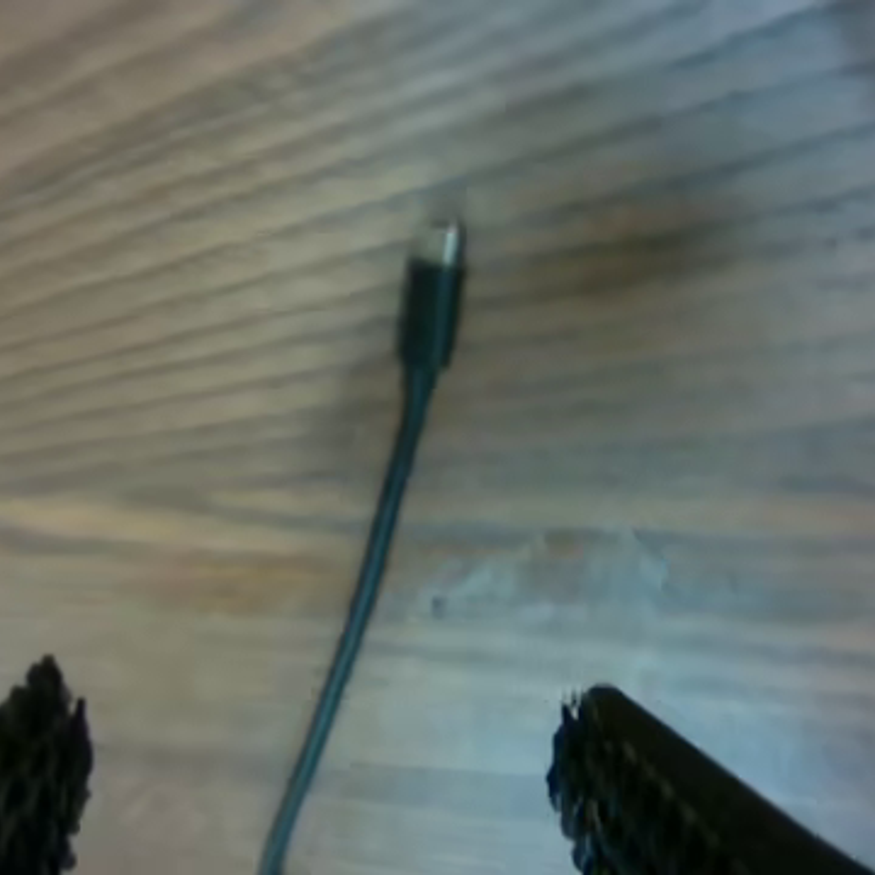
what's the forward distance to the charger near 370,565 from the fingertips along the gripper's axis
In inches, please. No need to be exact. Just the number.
3
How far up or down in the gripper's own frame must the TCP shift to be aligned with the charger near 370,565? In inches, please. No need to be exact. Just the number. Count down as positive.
1
